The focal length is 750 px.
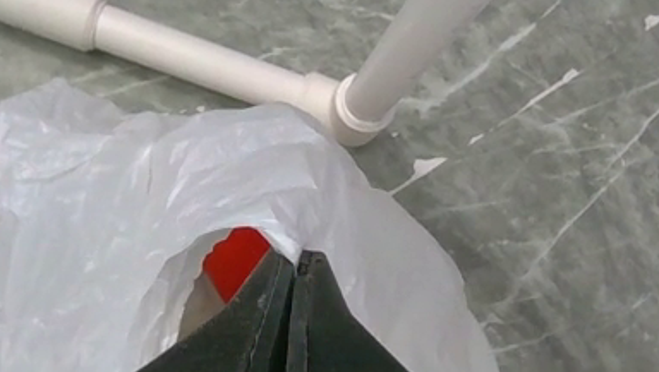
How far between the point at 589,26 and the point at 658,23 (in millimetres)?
51

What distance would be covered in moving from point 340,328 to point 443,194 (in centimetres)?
35.5

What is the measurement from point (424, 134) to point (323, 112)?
0.07 meters

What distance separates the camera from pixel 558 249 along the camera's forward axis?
1.492ft

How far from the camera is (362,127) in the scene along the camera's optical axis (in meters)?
0.40

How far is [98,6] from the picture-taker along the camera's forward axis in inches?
15.72

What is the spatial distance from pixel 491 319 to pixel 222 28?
0.769 feet

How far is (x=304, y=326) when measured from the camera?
0.10 meters

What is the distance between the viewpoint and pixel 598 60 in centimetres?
48.5

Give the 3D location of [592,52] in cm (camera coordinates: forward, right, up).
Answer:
(48.6, 17.2, 8.8)

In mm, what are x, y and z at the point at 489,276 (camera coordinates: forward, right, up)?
(443, 95, -54)

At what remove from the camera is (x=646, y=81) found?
0.49 metres

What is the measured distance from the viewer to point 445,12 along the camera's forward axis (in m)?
0.27

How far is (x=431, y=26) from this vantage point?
0.28 meters

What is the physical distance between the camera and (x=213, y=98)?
0.43 m

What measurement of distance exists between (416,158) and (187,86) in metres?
0.14

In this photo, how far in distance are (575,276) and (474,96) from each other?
12.6 centimetres

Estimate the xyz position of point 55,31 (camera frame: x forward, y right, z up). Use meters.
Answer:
(0.401, -0.149, 0.084)
